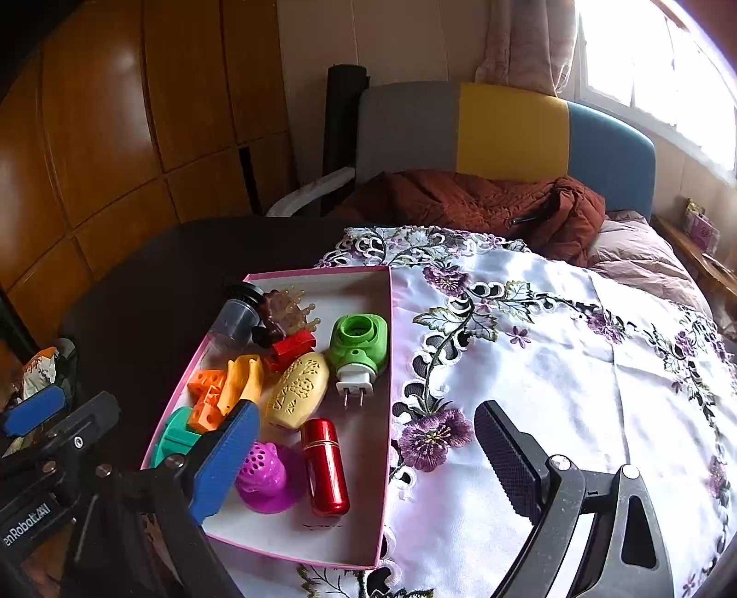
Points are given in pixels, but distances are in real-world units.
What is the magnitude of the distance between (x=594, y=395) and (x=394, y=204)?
636 millimetres

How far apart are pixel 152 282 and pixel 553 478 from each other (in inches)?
24.54

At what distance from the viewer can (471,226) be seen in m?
0.564

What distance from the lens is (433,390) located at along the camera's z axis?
0.782 ft

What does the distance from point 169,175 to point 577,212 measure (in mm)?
1244

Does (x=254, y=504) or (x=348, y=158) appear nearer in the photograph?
(x=254, y=504)

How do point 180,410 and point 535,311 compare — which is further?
point 535,311

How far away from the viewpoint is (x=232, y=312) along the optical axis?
0.265 m

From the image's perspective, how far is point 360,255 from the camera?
0.409 meters

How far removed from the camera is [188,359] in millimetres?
281

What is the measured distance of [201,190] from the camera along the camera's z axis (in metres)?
0.873

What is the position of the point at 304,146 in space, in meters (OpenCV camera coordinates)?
(-0.329, -0.927, 1.262)

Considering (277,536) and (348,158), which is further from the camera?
(348,158)

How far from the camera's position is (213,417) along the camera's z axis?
20.2cm

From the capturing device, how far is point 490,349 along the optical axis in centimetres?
26.0

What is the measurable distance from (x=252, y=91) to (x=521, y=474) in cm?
146.7

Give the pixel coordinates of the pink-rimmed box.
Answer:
[384, 414]

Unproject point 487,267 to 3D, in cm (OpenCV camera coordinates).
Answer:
(16.9, -7.6, 36.7)
